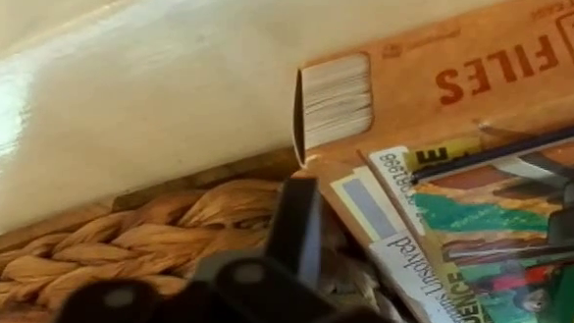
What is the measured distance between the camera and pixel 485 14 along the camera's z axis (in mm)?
260

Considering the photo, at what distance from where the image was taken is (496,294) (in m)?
0.317

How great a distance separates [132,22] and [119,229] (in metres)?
0.109

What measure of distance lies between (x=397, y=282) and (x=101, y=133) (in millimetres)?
147

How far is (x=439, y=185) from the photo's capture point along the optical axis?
25.4cm

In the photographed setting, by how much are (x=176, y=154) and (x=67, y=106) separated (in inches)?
2.00

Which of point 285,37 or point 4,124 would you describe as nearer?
point 285,37

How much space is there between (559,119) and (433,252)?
0.094 m

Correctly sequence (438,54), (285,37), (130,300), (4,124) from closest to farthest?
1. (130,300)
2. (438,54)
3. (285,37)
4. (4,124)

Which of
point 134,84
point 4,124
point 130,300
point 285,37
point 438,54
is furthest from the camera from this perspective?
point 4,124

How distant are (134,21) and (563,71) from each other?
15.9 cm

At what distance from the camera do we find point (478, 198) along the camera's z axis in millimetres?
260

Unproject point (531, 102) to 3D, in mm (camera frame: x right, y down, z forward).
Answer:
(81, -19, 231)

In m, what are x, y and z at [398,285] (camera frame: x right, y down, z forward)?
(0.051, 0.056, 0.323)

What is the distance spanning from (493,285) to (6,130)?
0.223m

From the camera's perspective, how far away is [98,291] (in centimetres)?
11.2

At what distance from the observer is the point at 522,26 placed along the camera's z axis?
0.249 metres

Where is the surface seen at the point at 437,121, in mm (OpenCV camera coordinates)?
(51, -14, 242)

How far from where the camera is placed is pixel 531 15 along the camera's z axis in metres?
0.250

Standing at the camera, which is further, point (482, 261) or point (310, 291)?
point (482, 261)

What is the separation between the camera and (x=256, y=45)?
0.285 meters

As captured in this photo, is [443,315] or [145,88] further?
[443,315]

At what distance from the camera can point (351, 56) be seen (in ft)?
0.915
